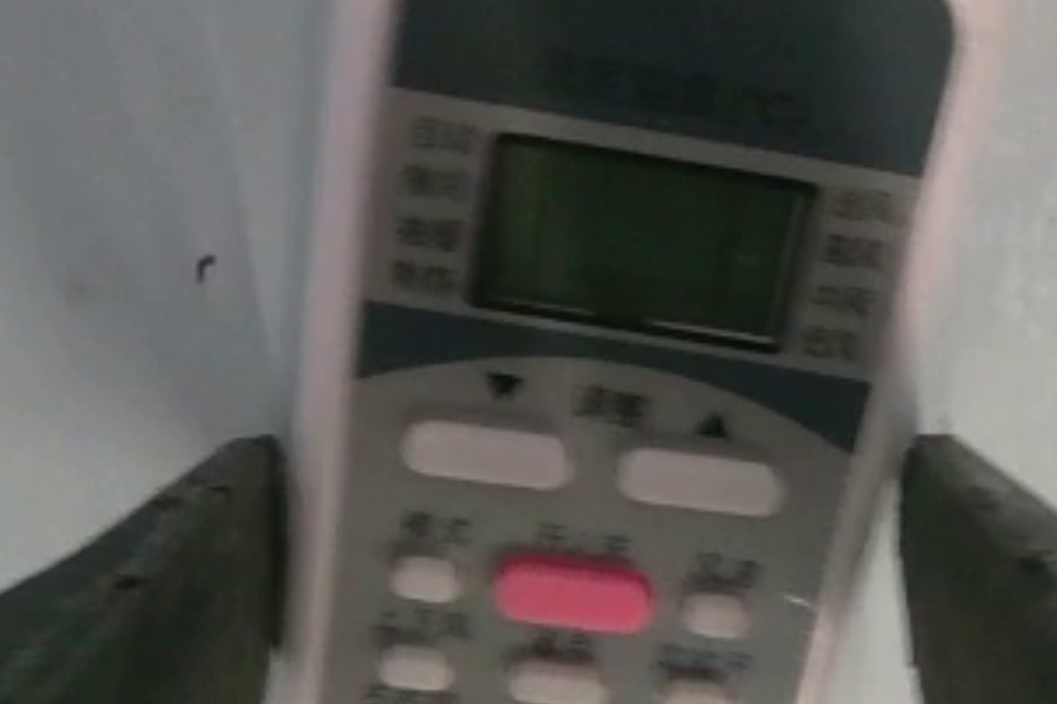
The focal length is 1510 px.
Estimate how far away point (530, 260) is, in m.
0.13
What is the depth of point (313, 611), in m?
0.15
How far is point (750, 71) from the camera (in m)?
0.13
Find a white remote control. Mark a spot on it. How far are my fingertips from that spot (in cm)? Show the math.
Where the fingertips would meet: at (593, 479), depth ≈ 14.9 cm
White remote control: at (666, 40), depth ≈ 12.6 cm
Ahead = object depth - fingertip depth = 12.6 - 14.9 = -2.3 cm
Right of the fingertips ≈ 0.6 cm
Down from the fingertips ≈ -3.9 cm
Distance = sqrt(ahead^2 + right^2 + down^2) = sqrt((-2.3)^2 + 0.6^2 + (-3.9)^2) = 4.6 cm
